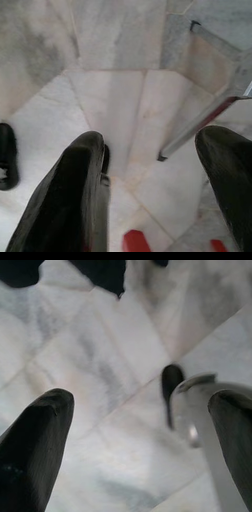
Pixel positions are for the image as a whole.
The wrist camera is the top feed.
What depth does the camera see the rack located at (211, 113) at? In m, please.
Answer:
Approximately 0.404 m.
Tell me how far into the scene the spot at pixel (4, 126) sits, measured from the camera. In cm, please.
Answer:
Approximately 57.8 cm.
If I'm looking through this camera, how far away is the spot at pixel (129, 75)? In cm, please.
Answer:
Approximately 61.8 cm.
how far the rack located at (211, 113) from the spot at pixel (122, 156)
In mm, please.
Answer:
Approximately 312 mm.
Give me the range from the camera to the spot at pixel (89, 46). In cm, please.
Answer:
Approximately 59.9 cm.
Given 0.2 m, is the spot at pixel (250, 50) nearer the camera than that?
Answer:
No.
